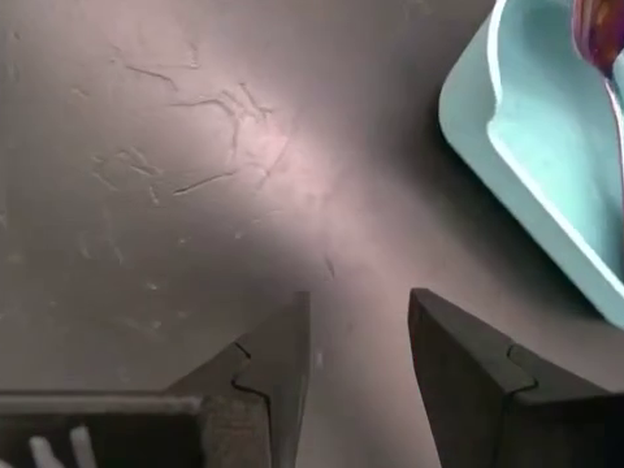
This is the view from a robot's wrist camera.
Can you estimate how far the spot at (581, 26) is from the spot at (220, 21)?
A: 0.337 m
B: 0.181 m
C: 0.627 m
D: 0.097 m
B
Report the depth value at the spot at (571, 287).
A: 0.155 m
B: 0.232 m
B
How far back from the lens is the spot at (581, 26)?
A: 0.375 m
B: 0.688 m
C: 0.205 m
D: 1.262 m
C
From the spot at (571, 287), how far is the spot at (469, 76)?
A: 0.133 m
B: 0.279 m
C: 0.582 m
D: 1.217 m
A
Find which of the spot at (261, 152) and the spot at (469, 76) lies farther from the camera.
A: the spot at (469, 76)
B: the spot at (261, 152)
B
Depth estimate for the spot at (8, 384), please.
A: 0.290 m
B: 0.198 m
B
Can you estimate how far the spot at (8, 384) is from the spot at (261, 152)?
A: 0.642 m
B: 0.324 m
C: 0.164 m
C
The spot at (220, 21) is how far from the camera?
A: 0.217 m
B: 0.386 m
A
